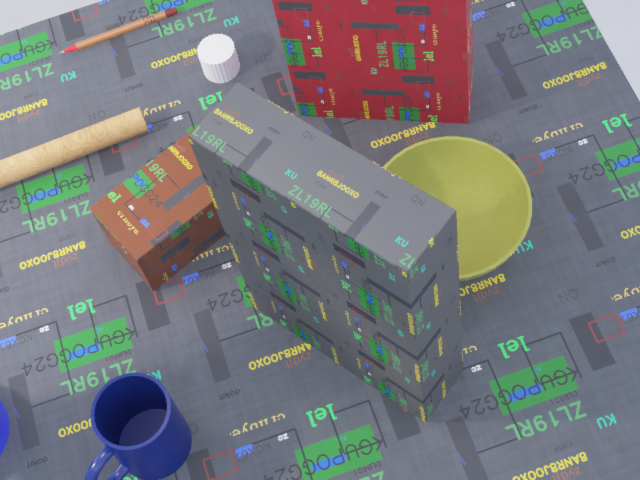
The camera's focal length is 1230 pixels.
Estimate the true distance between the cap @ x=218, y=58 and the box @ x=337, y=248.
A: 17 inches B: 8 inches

A

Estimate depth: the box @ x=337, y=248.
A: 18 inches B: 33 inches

B

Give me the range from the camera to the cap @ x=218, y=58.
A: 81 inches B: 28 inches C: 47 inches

C

